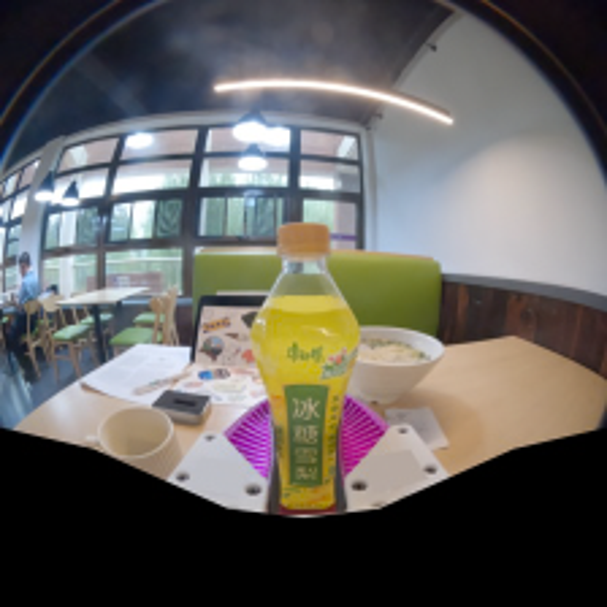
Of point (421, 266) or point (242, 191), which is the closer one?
point (421, 266)

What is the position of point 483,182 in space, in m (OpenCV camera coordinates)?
(1.096, -0.731, 0.976)

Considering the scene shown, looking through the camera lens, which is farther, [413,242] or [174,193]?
[174,193]

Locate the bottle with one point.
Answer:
(304, 372)

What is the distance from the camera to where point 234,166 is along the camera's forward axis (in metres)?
2.68

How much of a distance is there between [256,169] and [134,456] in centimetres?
328.2

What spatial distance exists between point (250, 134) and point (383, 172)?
1663 millimetres

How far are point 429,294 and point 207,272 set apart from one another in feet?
3.79

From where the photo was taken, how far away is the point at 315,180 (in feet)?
9.61

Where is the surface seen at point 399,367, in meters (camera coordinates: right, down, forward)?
(0.119, 0.082, 0.273)

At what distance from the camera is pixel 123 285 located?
251.1cm

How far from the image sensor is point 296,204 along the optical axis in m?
2.93

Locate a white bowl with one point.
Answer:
(399, 359)

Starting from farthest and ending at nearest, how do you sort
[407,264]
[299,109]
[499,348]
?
[299,109] → [407,264] → [499,348]

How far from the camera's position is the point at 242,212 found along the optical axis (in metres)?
2.83

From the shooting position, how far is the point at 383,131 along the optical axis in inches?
87.63

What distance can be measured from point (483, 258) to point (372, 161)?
230.9 cm

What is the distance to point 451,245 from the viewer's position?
144.2 centimetres

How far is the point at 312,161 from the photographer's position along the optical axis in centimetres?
286.0
